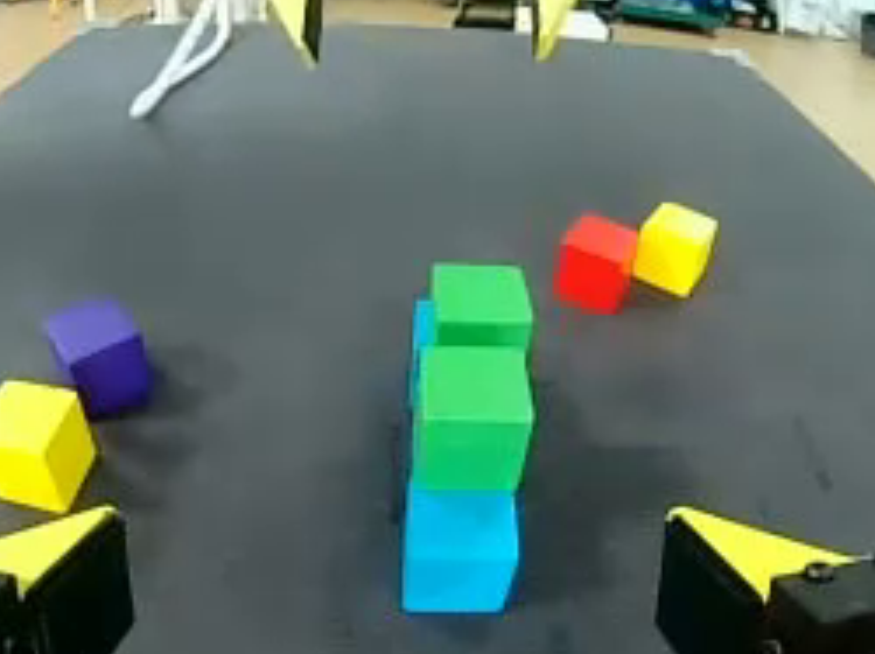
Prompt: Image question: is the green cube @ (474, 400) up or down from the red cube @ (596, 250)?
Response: down

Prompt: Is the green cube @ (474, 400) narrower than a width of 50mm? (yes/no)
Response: yes

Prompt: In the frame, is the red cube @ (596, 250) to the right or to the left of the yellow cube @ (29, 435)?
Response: right

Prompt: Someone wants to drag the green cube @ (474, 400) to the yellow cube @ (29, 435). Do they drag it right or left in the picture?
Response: left

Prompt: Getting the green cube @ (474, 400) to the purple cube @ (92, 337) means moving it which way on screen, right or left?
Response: left

